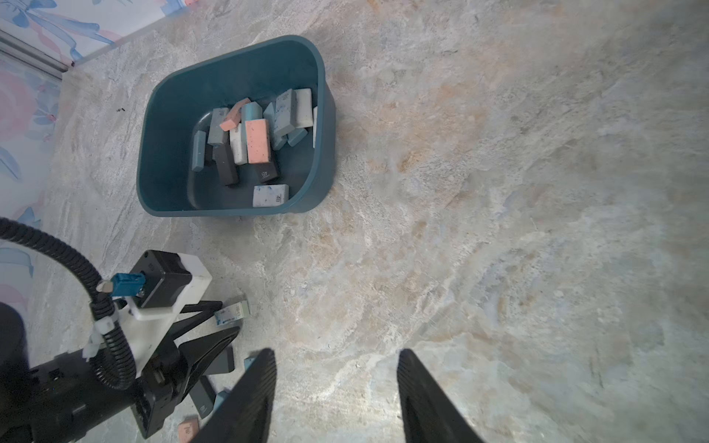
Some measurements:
Where's the speckled pink eraser located at (232, 119) relative to you, gripper frame, all three ways? [inches] Format: JSON Use signs: + is left and down and forward.
Answer:
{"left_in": 5.1, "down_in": -2.2, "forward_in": 10.0}
Is the white-sleeved eraser located at (269, 194) left or right of the gripper, and by how much? [inches] Format: JSON Count left as positive.
Answer:
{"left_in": 3.2}
Teleop check — nudging the hand 10 inches forward, would it still be short of the white-sleeved eraser located at (269, 194)? Format: JSON
Answer:
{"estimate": false}
